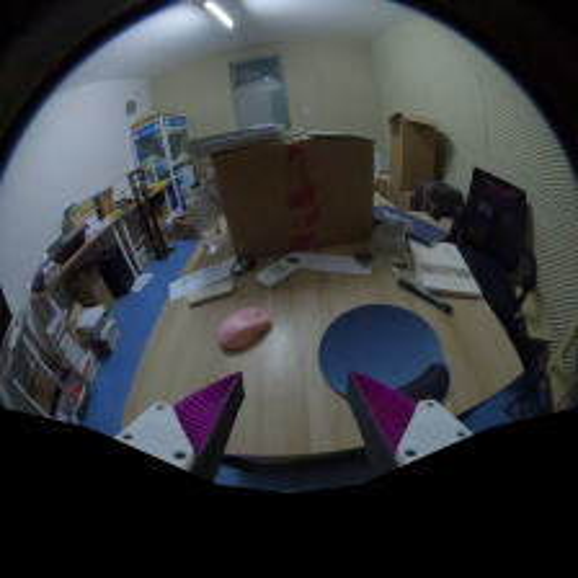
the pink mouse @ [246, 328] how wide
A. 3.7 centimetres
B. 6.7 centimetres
B.
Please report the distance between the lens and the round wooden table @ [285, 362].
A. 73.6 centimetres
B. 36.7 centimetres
B.
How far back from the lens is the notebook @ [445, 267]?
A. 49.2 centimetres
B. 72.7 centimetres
A.
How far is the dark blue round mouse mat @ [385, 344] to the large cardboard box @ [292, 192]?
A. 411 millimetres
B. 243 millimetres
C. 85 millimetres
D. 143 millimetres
A.
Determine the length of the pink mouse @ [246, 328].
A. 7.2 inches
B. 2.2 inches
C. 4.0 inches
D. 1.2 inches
C.
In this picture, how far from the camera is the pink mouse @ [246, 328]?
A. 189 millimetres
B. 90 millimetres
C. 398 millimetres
C.
